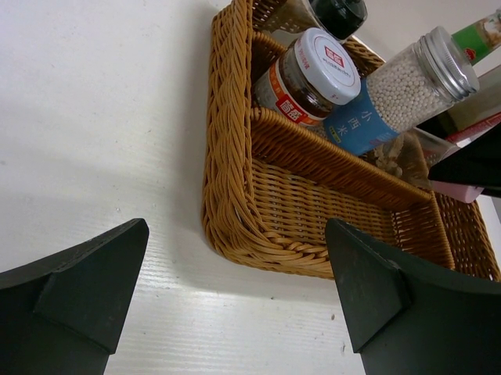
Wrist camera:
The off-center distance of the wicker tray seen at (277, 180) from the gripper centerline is 35 mm right.
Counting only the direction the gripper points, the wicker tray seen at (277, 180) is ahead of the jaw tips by 106 mm.
